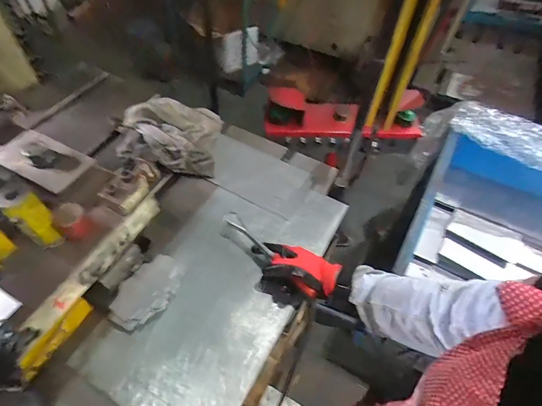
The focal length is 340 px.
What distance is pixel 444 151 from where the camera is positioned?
1477 mm

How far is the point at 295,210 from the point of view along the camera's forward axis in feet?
2.306

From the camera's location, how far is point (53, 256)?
19.86 inches

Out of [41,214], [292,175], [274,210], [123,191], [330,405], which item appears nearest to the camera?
[41,214]

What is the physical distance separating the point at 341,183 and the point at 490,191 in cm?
113.4

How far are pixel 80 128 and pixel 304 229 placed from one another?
0.616 m

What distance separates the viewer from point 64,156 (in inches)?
21.91

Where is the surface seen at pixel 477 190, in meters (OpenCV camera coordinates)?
(0.926, -0.055, 1.537)

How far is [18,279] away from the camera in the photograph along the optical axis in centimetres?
46.7

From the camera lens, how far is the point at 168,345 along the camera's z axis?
54.2cm

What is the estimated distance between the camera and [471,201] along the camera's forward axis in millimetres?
1533

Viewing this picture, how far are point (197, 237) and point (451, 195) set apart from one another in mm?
1312

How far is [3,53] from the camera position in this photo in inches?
32.47

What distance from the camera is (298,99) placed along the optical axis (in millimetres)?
1201

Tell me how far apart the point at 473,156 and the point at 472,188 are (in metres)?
0.159

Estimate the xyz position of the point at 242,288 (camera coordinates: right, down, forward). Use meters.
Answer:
(-0.050, 0.151, 0.607)

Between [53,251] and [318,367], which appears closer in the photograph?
[53,251]

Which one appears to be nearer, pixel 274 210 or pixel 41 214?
pixel 41 214

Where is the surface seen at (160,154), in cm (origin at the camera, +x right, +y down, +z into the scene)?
(-23.3, -10.3, 72.3)

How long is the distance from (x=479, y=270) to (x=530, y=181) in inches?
17.10

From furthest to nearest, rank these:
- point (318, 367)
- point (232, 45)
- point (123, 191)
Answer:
point (232, 45) → point (318, 367) → point (123, 191)

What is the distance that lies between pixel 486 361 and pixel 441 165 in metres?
1.434

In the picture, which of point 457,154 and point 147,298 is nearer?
point 147,298
